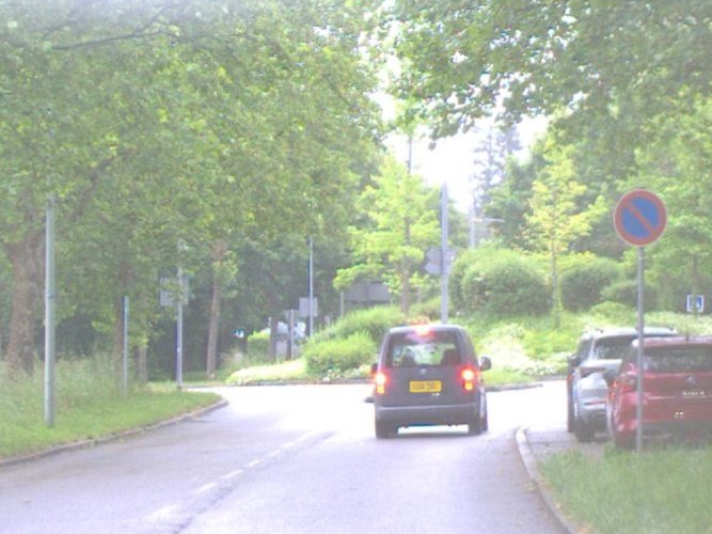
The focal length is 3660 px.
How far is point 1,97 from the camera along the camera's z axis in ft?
169

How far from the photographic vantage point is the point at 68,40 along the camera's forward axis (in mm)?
50353

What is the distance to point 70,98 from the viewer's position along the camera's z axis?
2001 inches

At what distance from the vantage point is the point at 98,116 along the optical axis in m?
53.7
